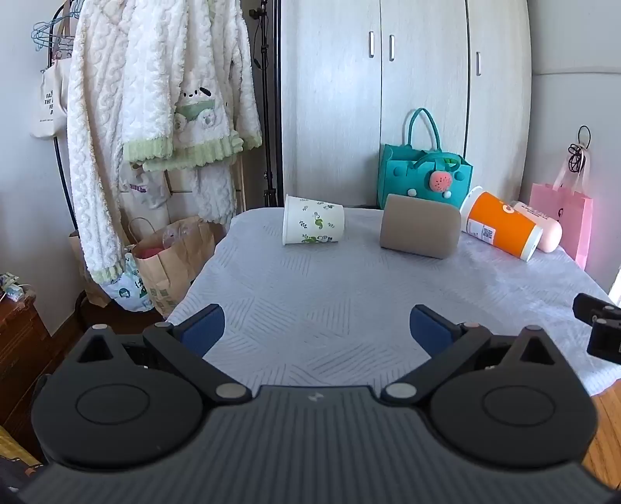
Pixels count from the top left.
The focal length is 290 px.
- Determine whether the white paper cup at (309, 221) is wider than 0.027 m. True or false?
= true
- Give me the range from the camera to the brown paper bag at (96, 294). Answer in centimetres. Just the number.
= 95.9
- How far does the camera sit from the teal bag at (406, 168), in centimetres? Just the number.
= 79.2
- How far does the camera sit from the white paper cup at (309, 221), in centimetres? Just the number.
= 37.2
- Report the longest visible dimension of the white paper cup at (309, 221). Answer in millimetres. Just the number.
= 81
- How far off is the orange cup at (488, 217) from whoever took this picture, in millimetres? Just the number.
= 382
